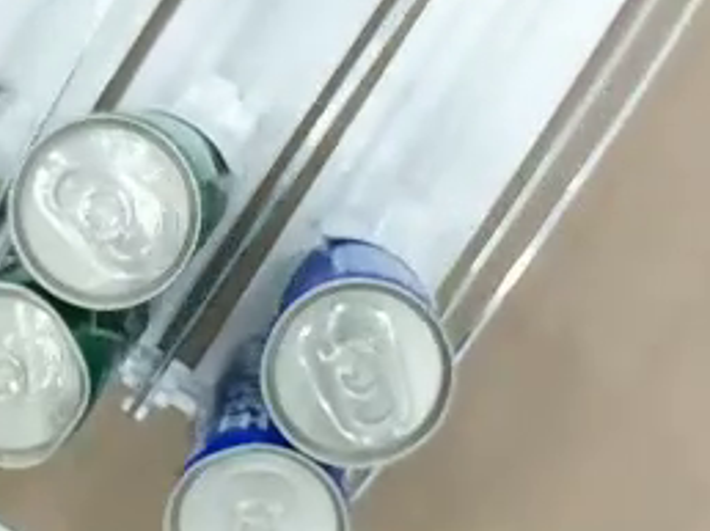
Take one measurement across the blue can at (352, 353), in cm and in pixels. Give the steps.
Physical span ~ 5.0 cm
Opposite edges: (274, 327), (449, 386)
Apparent span = sqrt((449 - 274)**2 + (386 - 327)**2) = 185 px
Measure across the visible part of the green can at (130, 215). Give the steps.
Physical span ~ 5.0 cm
Opposite edges: (35, 144), (187, 258)
Apparent span = sqrt((187 - 35)**2 + (258 - 144)**2) = 190 px
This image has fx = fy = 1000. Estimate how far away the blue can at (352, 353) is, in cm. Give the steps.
Distance = focal length * physical span / apparent span = 1000 * 5.0 / 185 = 27.0 cm
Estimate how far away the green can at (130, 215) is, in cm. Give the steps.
Distance = focal length * physical span / apparent span = 1000 * 5.0 / 190 = 26.3 cm
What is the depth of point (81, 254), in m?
0.257
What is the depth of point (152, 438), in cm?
42.1
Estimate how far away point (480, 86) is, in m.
0.363
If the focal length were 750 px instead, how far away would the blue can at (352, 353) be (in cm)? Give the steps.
Distance = focal length * physical span / apparent span = 750 * 5.0 / 185 = 20.3 cm
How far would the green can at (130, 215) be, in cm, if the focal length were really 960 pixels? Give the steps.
Distance = focal length * physical span / apparent span = 960 * 5.0 / 190 = 25.3 cm
